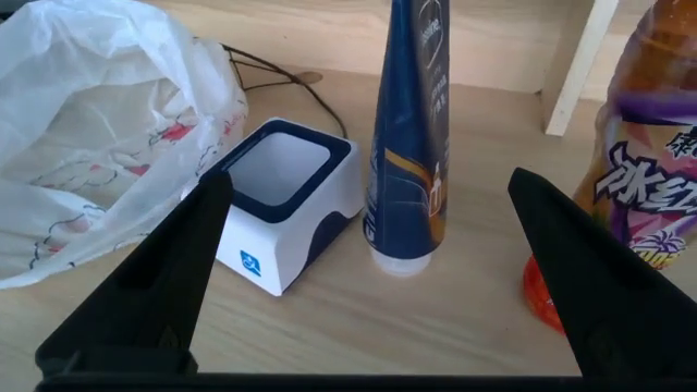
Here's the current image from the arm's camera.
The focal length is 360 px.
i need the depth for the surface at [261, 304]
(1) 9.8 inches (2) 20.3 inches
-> (1) 9.8 inches
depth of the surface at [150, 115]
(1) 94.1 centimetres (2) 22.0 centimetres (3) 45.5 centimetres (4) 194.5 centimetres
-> (3) 45.5 centimetres
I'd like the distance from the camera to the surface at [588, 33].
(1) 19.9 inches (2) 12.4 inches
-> (2) 12.4 inches
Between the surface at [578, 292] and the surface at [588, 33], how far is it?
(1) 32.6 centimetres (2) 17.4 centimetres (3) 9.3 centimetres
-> (1) 32.6 centimetres
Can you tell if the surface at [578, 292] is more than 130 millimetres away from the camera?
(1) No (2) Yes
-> (1) No
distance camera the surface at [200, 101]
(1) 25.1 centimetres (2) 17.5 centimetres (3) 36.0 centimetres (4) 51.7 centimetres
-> (3) 36.0 centimetres
